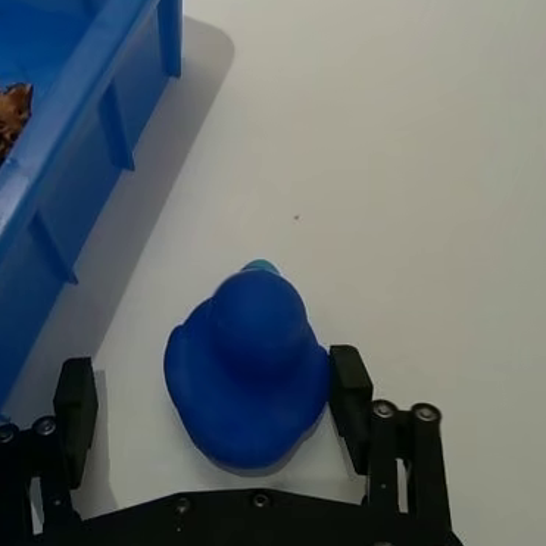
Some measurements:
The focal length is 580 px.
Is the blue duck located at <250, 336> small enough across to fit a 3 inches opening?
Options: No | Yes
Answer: Yes
